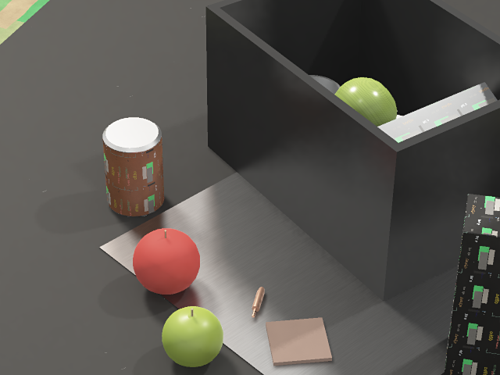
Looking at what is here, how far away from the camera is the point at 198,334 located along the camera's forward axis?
148.1 cm

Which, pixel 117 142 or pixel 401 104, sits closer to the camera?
pixel 117 142

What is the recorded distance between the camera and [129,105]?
1934 millimetres

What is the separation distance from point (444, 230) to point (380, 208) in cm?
10.9

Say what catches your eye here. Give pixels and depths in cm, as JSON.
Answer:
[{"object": "tile", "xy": [298, 341], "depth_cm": 154.3}, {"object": "can", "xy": [133, 166], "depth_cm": 167.7}]

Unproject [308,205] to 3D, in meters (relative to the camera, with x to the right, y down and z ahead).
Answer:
(0.073, 0.022, 1.674)

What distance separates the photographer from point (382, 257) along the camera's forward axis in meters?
1.57

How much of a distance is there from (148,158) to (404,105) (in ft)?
1.30

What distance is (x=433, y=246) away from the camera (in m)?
1.61

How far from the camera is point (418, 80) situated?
1816mm

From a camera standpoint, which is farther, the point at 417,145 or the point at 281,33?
the point at 281,33

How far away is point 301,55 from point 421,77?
167mm

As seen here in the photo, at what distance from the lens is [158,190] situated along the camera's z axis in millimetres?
1723

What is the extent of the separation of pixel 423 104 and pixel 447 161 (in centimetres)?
30.1

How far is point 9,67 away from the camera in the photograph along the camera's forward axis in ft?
6.60

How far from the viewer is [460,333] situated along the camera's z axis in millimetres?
1464

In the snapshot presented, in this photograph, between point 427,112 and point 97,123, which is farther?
point 97,123

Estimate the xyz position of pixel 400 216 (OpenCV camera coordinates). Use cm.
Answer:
(17.1, 3.3, 153.8)
